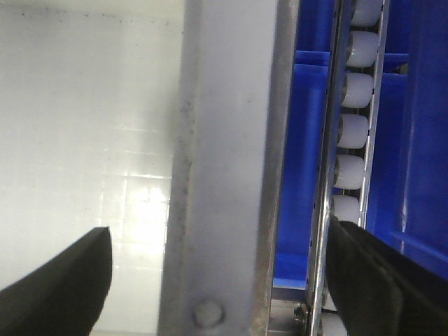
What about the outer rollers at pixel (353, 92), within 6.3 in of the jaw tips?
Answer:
no
